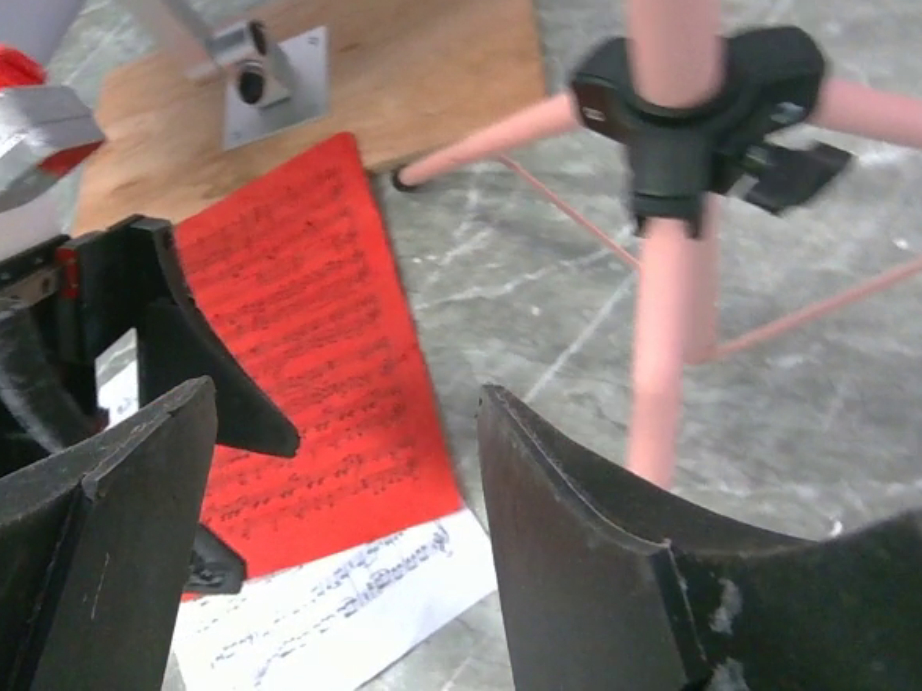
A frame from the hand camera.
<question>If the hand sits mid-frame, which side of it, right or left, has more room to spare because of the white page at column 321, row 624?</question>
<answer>right</answer>
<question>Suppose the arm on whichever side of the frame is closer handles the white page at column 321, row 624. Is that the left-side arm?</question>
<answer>yes</answer>
